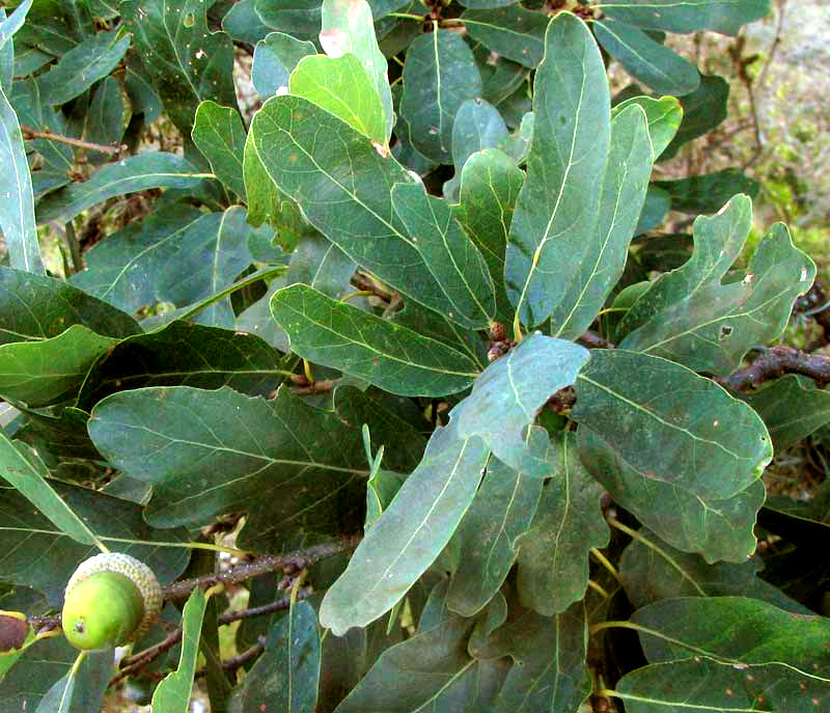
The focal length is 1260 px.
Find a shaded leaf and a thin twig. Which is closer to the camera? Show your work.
Shaded leaf: pixel (558, 165), depth ≈ 21.2 cm
Thin twig: pixel (237, 573), depth ≈ 24.1 cm
Depths: 21.2 < 24.1
Closer to the camera: shaded leaf
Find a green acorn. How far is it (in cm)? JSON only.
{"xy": [110, 601], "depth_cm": 21.1}
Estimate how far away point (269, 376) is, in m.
0.261
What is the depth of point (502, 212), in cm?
23.2
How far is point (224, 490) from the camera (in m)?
0.235
